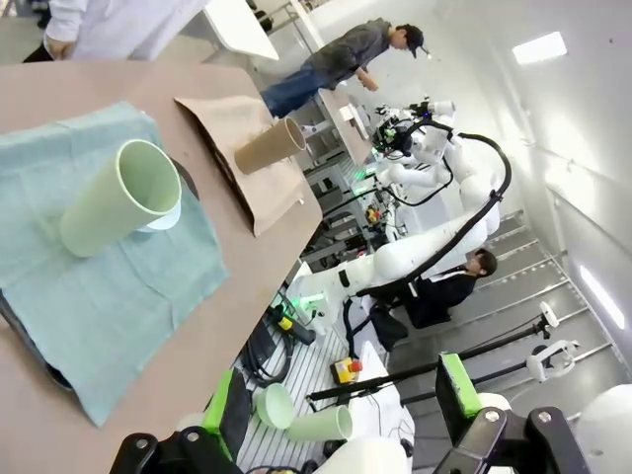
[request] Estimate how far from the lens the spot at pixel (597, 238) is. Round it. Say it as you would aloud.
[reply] three hundred five centimetres
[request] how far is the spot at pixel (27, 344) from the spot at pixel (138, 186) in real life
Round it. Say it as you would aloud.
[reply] twenty-two centimetres
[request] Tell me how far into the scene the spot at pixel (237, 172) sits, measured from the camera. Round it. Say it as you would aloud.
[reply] eighty-three centimetres
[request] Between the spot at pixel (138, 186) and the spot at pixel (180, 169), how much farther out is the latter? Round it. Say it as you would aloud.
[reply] twenty-one centimetres
